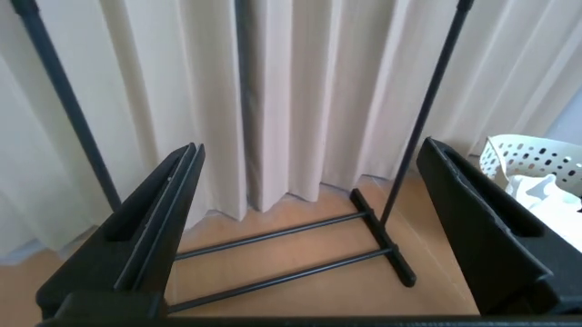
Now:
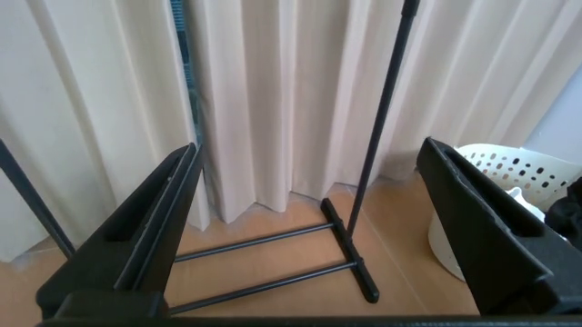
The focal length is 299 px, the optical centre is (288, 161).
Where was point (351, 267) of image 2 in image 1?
[385, 253]
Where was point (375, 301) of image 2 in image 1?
[411, 285]
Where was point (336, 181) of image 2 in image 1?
[363, 173]
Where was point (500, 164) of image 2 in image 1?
[526, 154]
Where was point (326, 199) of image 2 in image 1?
[356, 189]
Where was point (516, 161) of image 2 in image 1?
[542, 151]
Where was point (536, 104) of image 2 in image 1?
[558, 97]
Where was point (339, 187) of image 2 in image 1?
[366, 179]
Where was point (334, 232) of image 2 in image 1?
[365, 221]
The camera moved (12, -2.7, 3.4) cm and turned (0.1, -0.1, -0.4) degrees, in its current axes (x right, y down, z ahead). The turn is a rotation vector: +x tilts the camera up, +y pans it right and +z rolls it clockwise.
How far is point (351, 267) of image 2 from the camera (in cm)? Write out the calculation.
Same point in image 1: (385, 253)
Lens distortion: small
Without the rotation = (385, 253) rotated by (-0.1, 0.1, 0.4) degrees = (385, 254)
Disparity in x = 385 − 351 = 34 px
Pixels from centre = 385 − 288 = 97 px
Depth = (focal length × move right − pixels from centre × move ahead) / disparity = (299 × 12 − 97 × 3.4) / 34 = (3588 − 329.8) / 34 = 3258.2 / 34 = 95.8 cm
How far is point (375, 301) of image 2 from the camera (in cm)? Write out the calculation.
Same point in image 1: (411, 285)
Lens distortion: small
Without the rotation = (411, 285) rotated by (-0.1, 0.1, 0.4) degrees = (411, 287)
Disparity in x = 411 − 375 = 36 px
Pixels from centre = 411 − 288 = 123 px
Depth = (focal length × move right − pixels from centre × move ahead) / disparity = (299 × 12 − 123 × 3.4) / 36 = (3588 − 418.2) / 36 = 3169.8 / 36 = 88.1 cm
